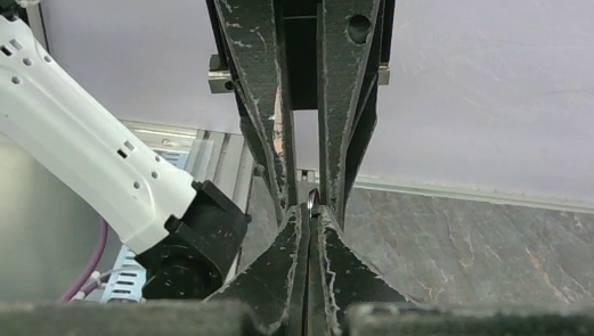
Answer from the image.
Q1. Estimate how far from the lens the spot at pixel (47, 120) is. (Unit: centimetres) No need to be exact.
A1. approximately 35 cm

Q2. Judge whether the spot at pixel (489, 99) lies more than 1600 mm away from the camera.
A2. nope

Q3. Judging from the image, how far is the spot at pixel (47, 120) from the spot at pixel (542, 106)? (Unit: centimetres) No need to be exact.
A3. approximately 62 cm

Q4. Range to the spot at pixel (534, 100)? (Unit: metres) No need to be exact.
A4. approximately 0.68 m

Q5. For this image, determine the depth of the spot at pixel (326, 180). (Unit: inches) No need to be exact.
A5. approximately 6 in

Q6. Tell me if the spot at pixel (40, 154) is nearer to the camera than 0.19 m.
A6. nope

